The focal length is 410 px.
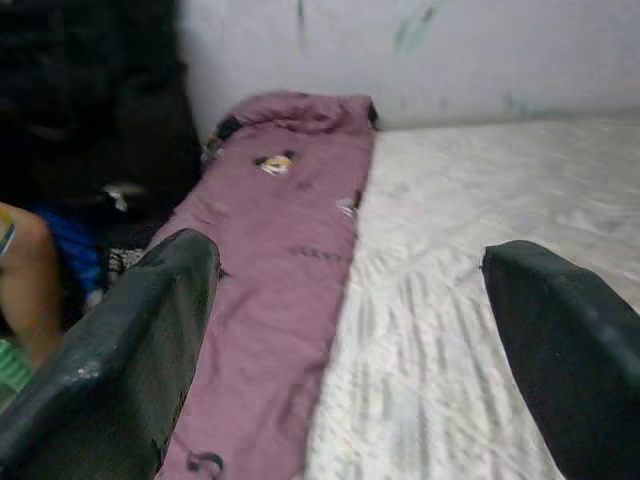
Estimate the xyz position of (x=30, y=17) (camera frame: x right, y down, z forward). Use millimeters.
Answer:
(-590, -445, 836)

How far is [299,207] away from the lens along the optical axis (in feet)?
2.818

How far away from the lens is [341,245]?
0.742 metres

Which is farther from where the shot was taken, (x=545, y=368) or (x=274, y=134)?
(x=274, y=134)

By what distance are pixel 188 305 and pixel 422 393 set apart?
0.478 meters

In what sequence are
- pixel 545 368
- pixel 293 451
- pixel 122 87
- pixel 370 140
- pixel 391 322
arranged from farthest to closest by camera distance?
pixel 370 140 → pixel 122 87 → pixel 391 322 → pixel 293 451 → pixel 545 368

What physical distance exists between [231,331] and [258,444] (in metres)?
0.188

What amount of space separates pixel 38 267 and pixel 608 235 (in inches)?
44.89

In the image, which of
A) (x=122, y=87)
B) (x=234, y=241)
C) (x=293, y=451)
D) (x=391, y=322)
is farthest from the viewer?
(x=122, y=87)

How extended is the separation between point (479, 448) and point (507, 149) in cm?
80.2

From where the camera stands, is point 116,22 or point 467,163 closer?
point 116,22

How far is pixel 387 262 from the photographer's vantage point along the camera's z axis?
2.348 ft

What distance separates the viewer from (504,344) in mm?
95

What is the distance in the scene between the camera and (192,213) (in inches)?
35.58

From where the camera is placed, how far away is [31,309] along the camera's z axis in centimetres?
92.5

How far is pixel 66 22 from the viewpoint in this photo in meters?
0.837

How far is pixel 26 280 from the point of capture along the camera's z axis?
2.945 ft

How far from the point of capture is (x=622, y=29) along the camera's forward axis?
104.1cm

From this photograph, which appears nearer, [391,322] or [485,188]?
[391,322]

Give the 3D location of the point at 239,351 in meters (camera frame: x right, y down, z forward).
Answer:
(-0.111, 0.160, 0.562)

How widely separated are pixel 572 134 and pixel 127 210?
120.6cm

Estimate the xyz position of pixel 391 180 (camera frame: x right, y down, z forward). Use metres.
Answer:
(0.170, -0.130, 0.967)

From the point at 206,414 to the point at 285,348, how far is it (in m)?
0.127
